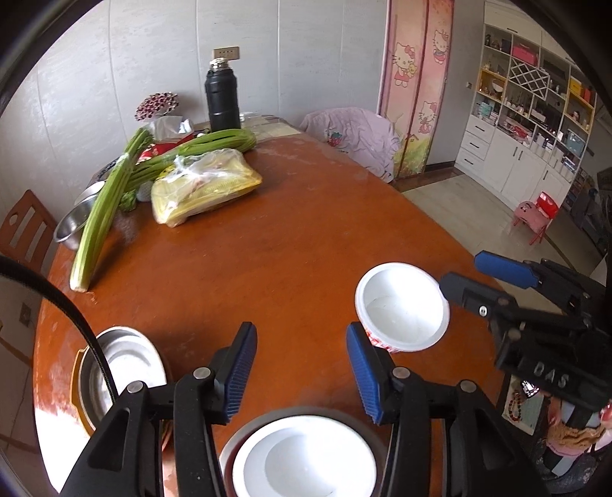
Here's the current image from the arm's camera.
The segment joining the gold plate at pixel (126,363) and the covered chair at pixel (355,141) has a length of 141.4 centimetres.
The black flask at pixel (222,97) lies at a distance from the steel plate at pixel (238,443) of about 77.6 centimetres.
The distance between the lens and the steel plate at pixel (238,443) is 15.0 centimetres.
